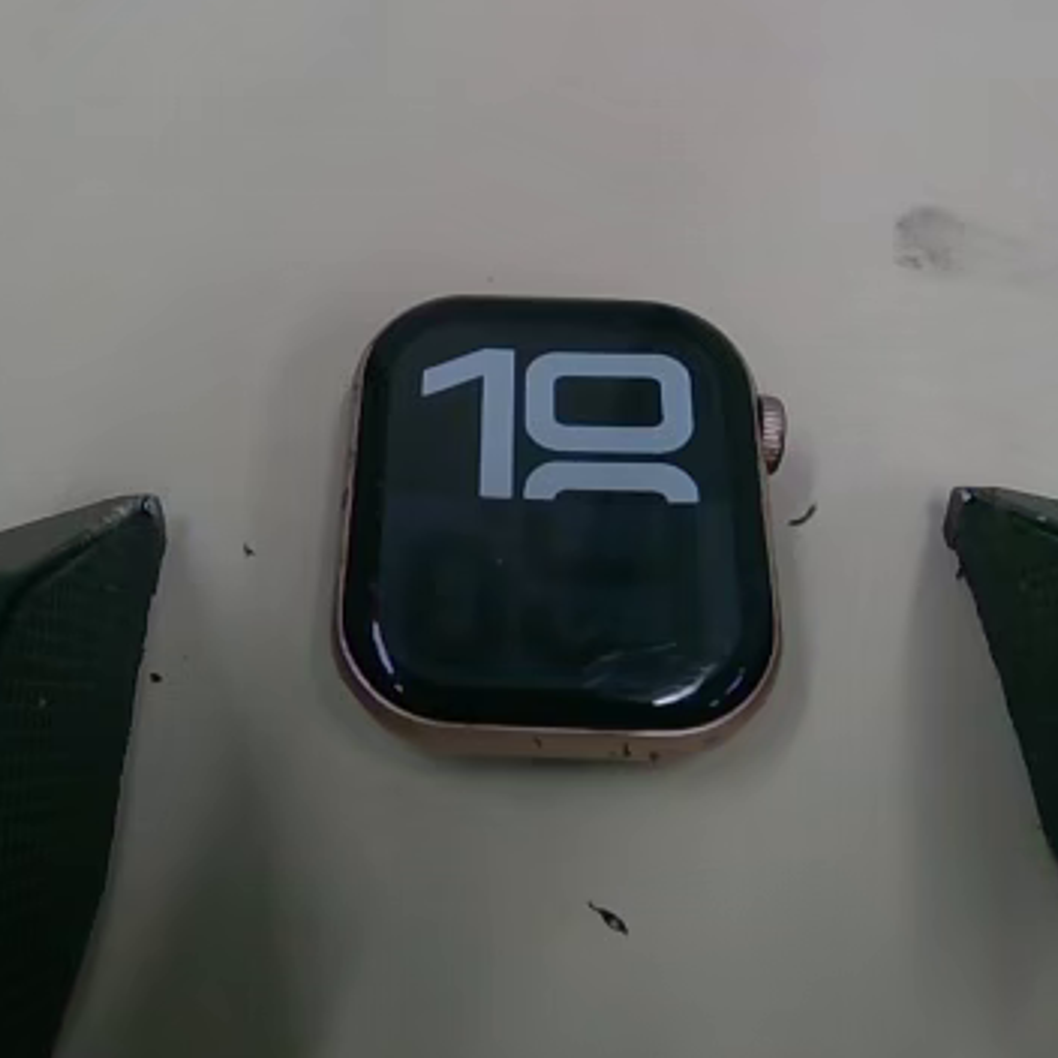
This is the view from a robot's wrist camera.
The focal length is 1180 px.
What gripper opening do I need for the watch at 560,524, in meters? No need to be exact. 0.03 m
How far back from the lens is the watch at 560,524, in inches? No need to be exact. 4 in
